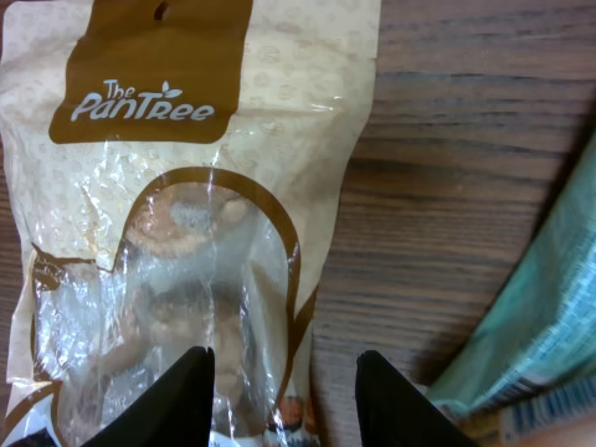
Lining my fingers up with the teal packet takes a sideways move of 3.3 inches right.
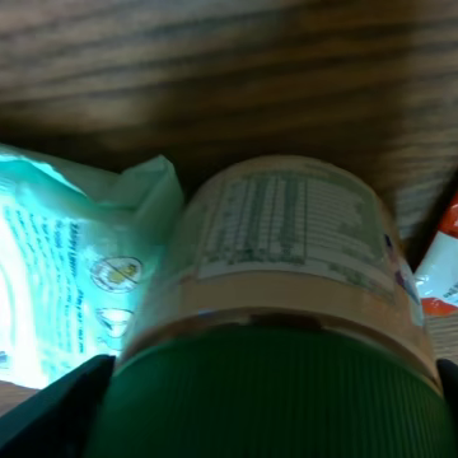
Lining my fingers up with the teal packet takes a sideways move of 2.5 inches left.
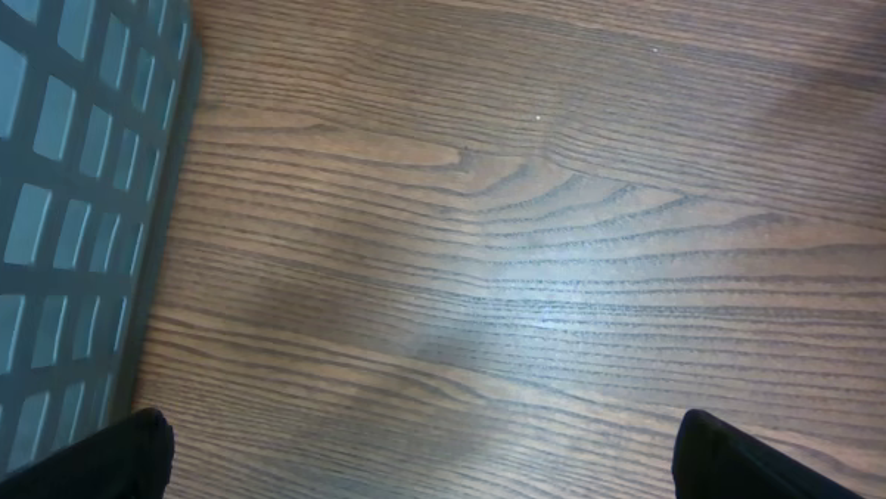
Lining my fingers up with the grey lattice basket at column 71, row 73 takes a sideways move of 4.7 inches left.
